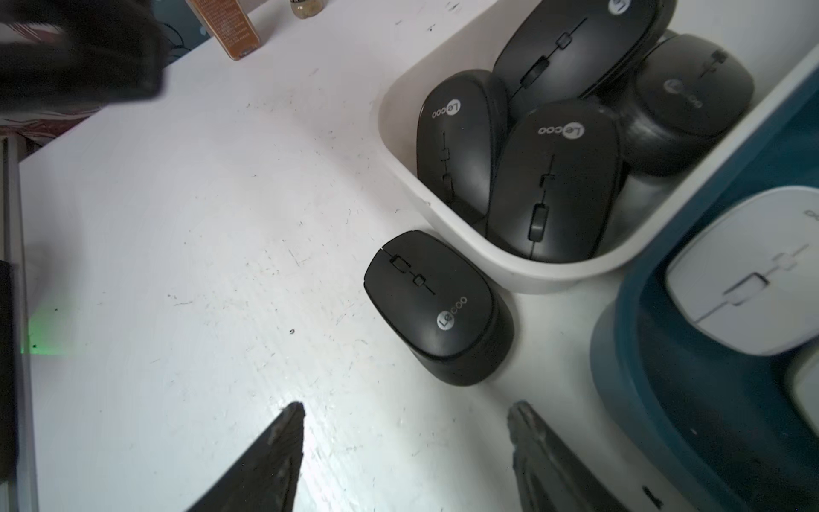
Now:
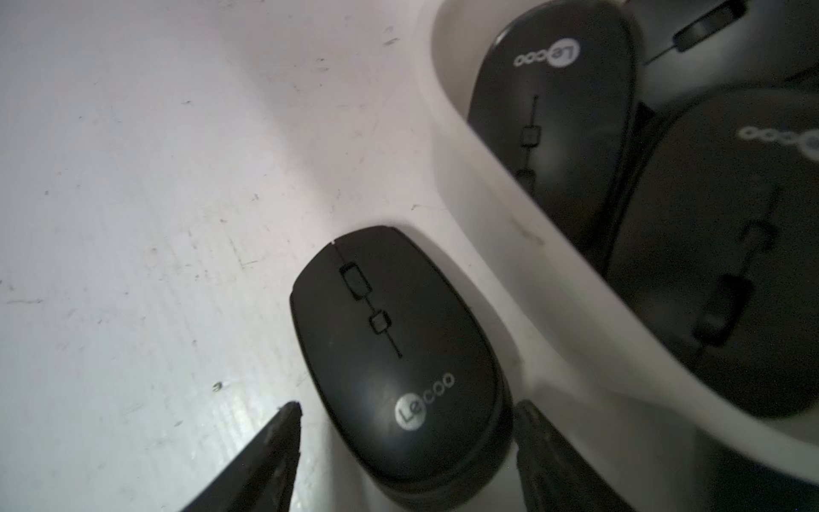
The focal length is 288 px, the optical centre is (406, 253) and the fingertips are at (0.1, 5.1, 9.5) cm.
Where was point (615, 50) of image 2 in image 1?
[478, 99]
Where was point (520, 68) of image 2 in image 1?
[435, 119]
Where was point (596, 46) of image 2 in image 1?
[468, 100]
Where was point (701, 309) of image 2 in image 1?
[529, 224]
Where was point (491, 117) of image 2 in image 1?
[427, 148]
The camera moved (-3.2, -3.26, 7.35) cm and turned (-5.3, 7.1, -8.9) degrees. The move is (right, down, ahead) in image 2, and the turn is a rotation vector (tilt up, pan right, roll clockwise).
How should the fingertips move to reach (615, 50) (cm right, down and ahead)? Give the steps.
Match in image 1: (478, 99)
Lens distortion: small
With the camera's turn undone = (478, 99) rotated by (5.3, -7.1, 8.9) degrees = (469, 79)
Shift in x = 469 − 615 = -146 px
Pixels from centre = 469 − 406 = 63 px
Depth = (focal length × move right − pixels from centre × move ahead) ÷ shift = (288 × (-3.2) − 63 × 7.35) ÷ (-146) = (-921.6 − 463.05) ÷ (-146) = -1384.65 ÷ (-146) = 9.5 cm
Right of the camera ≈ 6.9 cm
Down from the camera ≈ -6.2 cm
Offset = (right, down, depth) − fingertips = (6.9, -6.2, 9.5) − (0.1, 5.1, 9.5) = (6.8, -11.3, 0.0) cm
Between the fingers? no
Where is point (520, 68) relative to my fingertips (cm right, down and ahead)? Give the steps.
Match in image 1: (435, 119)
Lens distortion: small
With the camera's turn undone = (435, 119) rotated by (5.3, -7.1, 8.9) degrees = (423, 90)
Shift in x = 423 − 520 = -97 px
Pixels from centre = 423 − 406 = 17 px
Depth = (focal length × move right − pixels from centre × move ahead) ÷ shift = (288 × (-3.2) − 17 × 7.35) ÷ (-97) = (-921.6 − 124.95) ÷ (-97) = -1046.55 ÷ (-97) = 10.8 cm
Right of the camera ≈ 4.3 cm
Down from the camera ≈ -6.5 cm
Offset = (right, down, depth) − fingertips = (4.3, -6.5, 10.8) − (0.1, 5.1, 9.5) = (4.2, -11.6, 1.3) cm
Between the fingers? no
